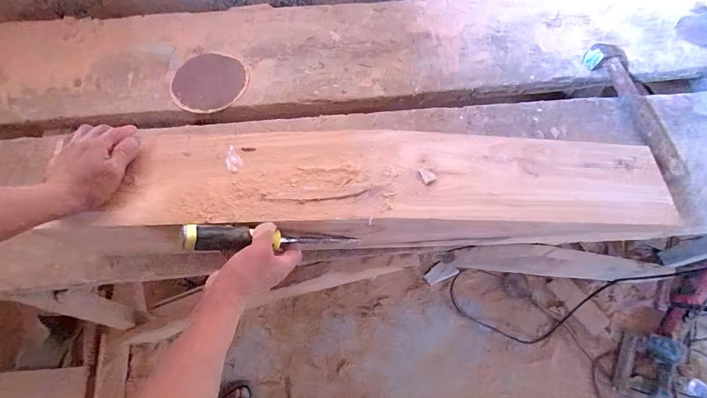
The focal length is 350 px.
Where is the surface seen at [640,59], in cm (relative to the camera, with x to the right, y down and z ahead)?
(64.9, -31.7, 78.3)

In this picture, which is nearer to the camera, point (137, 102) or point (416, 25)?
point (137, 102)

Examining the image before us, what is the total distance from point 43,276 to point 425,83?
0.819m

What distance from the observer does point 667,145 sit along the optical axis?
2.140 ft

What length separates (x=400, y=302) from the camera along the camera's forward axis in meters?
1.214

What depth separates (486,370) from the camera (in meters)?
1.136

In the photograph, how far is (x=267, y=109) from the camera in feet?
2.451

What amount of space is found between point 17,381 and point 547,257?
4.282ft

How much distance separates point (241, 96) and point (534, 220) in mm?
618

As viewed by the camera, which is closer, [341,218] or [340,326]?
[341,218]

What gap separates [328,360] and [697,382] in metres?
1.137

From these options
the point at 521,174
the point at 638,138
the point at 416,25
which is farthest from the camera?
the point at 416,25

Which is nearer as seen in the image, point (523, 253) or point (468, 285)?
point (523, 253)

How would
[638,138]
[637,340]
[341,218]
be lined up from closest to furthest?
1. [341,218]
2. [638,138]
3. [637,340]

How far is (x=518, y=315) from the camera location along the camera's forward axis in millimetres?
1184

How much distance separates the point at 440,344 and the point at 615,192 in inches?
32.08

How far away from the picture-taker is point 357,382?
113.1 centimetres

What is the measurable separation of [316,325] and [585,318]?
2.938ft

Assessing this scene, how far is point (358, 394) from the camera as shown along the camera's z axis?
1.114 metres

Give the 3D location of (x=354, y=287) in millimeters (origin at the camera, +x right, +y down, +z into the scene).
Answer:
(2, 313, 1220)

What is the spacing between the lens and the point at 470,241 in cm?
58.4

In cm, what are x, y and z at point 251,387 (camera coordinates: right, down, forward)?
(-32.4, 59.7, 109.8)

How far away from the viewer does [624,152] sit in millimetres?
586
